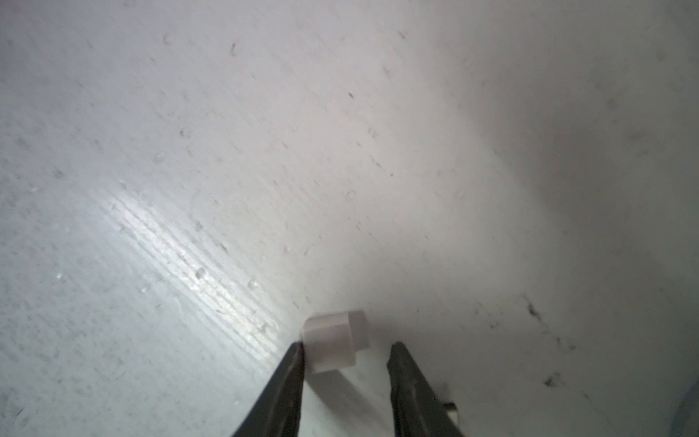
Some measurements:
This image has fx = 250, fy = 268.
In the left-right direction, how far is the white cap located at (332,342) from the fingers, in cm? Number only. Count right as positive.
-0.6
